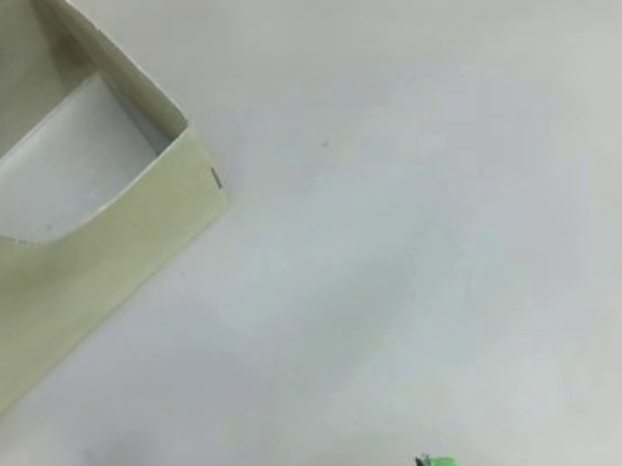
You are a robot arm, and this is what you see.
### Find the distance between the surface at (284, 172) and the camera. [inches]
9.9

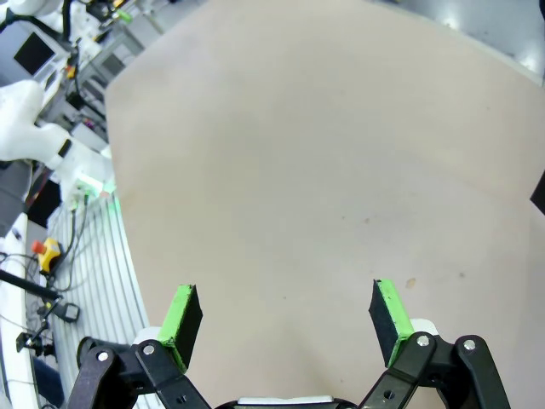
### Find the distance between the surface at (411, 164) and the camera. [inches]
12.3

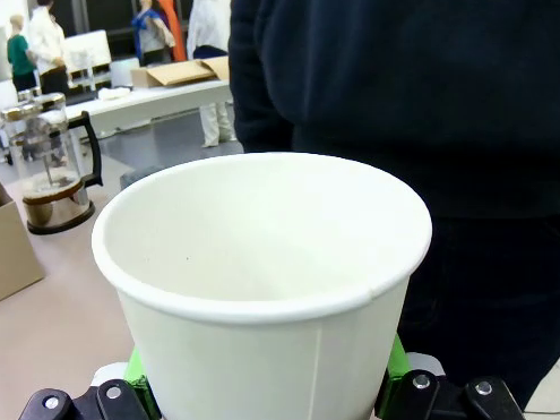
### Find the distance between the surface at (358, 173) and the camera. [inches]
4.8

